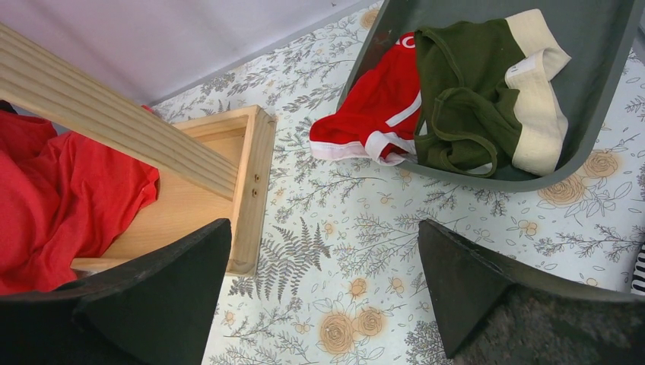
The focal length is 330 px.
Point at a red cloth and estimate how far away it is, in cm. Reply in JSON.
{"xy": [368, 131], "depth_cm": 31.9}
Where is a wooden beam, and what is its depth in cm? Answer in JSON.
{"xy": [46, 85], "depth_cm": 26.2}
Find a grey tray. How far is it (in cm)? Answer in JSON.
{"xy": [592, 24], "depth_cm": 36.0}
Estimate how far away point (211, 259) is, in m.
0.124
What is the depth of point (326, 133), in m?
0.354
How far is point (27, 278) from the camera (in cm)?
54.4
